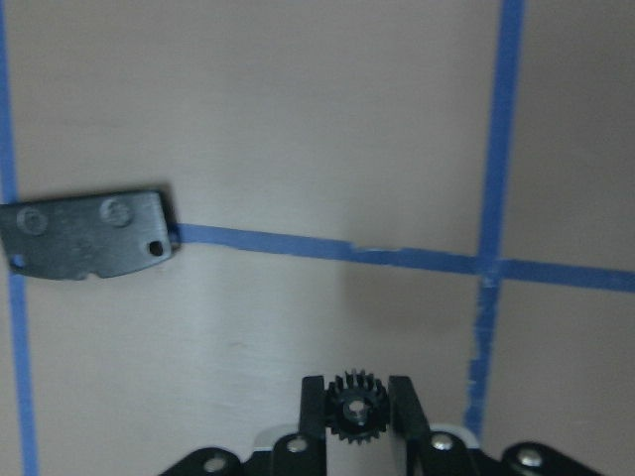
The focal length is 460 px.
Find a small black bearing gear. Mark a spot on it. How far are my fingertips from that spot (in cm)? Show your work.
Where the fingertips would meet: at (355, 404), depth ≈ 16.0 cm
Small black bearing gear: at (358, 406), depth ≈ 15.8 cm
Forward = object depth - fingertip depth = 15.8 - 16.0 = -0.2 cm
Right of the fingertips ≈ 0.1 cm
Down from the fingertips ≈ 0.0 cm
Total distance = √(forward² + right² + down²) = √((-0.2)² + 0.1² + 0.0²) = 0.2 cm
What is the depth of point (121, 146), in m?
0.23
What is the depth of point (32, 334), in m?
0.25
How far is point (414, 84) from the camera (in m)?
0.20
